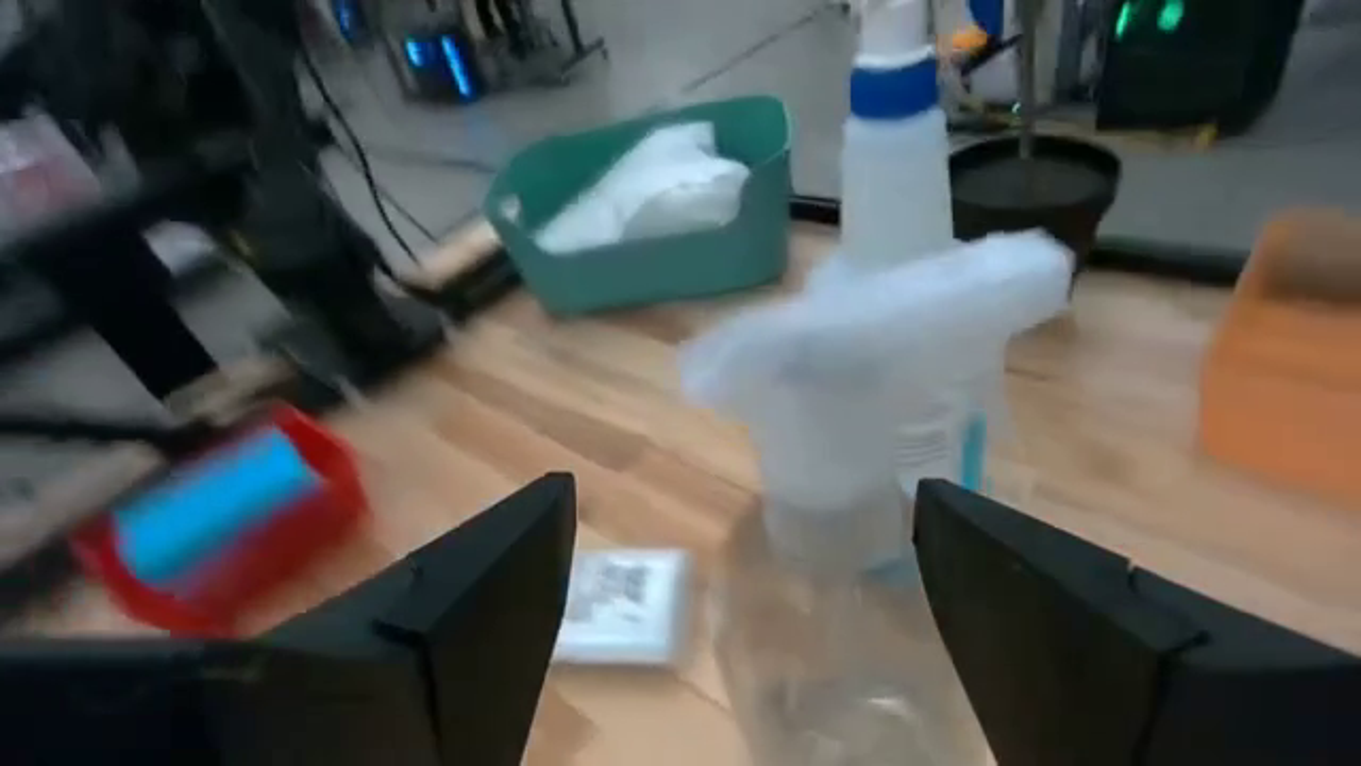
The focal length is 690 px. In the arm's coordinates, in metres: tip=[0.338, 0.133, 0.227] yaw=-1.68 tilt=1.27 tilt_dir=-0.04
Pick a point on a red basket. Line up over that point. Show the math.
Red basket: pixel (196, 609)
Spot straight below the gripper: below the picture
Gap right in the picture ≈ -0.353 m
Gap up in the picture ≈ 0.164 m
Picture right, in the arm's axes = (cos(yaw), sin(yaw)) = (cos(-1.68), sin(-1.68)) = (-0.109, -0.994)
Picture up, in the arm's axes = (-sin(yaw), cos(yaw)) = (0.994, -0.109)
Move = gap right × picture right + gap up × picture up = -0.353 × (-0.109, -0.994) + 0.164 × (0.994, -0.109) = (0.201, 0.333) m
New position = tip + move = (0.338, 0.133) + (0.201, 0.333) = (0.539, 0.466) m
Length of the move = √(0.201² + 0.333²) = 0.389 m
Already lined up (within 0.02 m)? 0.389 ≥ 0.02, so no
